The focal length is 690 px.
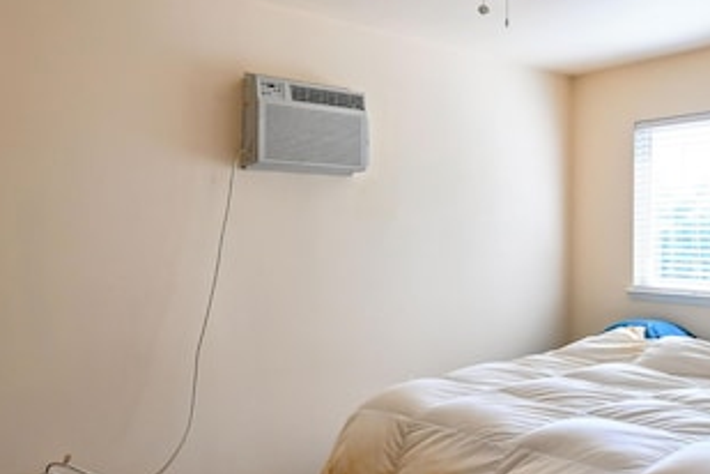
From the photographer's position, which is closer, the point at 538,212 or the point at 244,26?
the point at 244,26

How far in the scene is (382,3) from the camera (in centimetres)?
304

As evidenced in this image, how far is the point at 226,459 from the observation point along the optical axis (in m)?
3.00

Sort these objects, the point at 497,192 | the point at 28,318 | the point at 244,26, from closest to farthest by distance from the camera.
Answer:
the point at 28,318
the point at 244,26
the point at 497,192

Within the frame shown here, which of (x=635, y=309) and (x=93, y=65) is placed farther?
(x=635, y=309)

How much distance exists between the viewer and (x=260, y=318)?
3.09 meters

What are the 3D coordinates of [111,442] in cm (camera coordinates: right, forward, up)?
(-91, 273, -78)

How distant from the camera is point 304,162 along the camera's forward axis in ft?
9.93

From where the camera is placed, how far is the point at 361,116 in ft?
10.5

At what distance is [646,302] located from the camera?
389cm

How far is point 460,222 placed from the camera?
378 centimetres

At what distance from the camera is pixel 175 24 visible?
2.87m

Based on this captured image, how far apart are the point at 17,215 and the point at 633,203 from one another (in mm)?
3181

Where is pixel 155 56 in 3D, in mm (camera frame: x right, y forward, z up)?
(-782, 2824, 720)

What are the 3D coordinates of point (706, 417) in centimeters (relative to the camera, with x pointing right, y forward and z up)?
(117, 219, -60)

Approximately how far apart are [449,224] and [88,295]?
1.86 meters

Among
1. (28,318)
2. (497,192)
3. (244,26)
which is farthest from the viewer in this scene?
(497,192)

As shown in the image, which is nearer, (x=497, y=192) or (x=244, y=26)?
(x=244, y=26)

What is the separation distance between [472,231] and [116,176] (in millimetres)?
1933

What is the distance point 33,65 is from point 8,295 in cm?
82

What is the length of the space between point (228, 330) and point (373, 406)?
2.65 feet

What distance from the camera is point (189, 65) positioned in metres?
2.90

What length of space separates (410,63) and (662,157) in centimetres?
159
